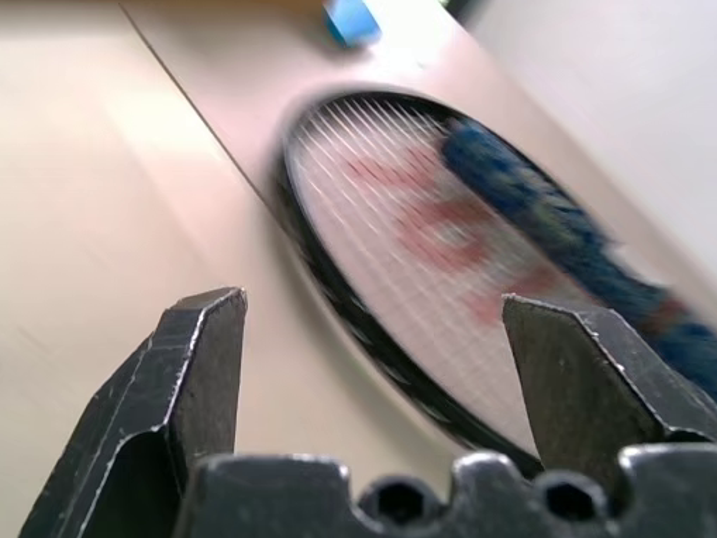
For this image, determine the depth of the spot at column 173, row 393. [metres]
0.064 m
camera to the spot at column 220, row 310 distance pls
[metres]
0.086 m
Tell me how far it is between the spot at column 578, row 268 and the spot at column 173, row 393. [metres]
0.327 m
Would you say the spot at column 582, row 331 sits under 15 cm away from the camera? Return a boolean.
true
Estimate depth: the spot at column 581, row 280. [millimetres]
350 mm
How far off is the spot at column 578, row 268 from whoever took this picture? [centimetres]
35.0 cm
